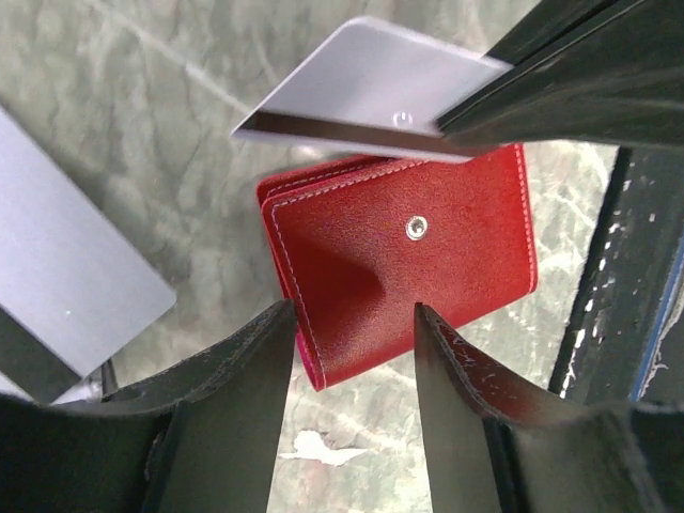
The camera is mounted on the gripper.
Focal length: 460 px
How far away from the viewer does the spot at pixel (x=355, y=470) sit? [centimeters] Approximately 20 cm.
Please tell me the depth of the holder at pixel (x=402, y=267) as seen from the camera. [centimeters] Approximately 17 cm.
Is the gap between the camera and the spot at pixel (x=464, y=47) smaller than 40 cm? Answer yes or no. Yes.
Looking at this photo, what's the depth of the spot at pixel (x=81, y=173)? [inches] Approximately 6 in.
